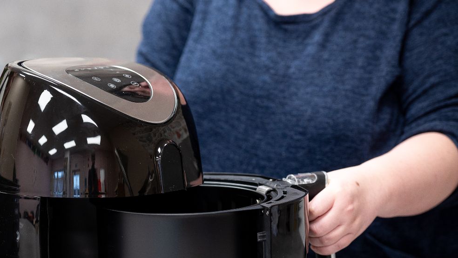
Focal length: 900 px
Prompt: Let me know the depth of the air fryer lid at <86, 132>.
Response: 41.8 inches

Prompt: Does the gap between the lens and the handle grip exceed 100 inches? True or false?
Response: False

Prompt: depth of the silver trim on lid at <128, 108>
Response: 42.6 inches

Prompt: Verify: the air fryer at <120, 204> has smaller depth from the camera than the spot at <400, 43>. True or false?
Response: True

Prompt: Could you check which is nearer to the camera, the spot at <103, 175> or the spot at <349, 19>?
Response: The spot at <103, 175>

Prompt: What is the depth value of the air fryer basket?
Response: 41.8 inches

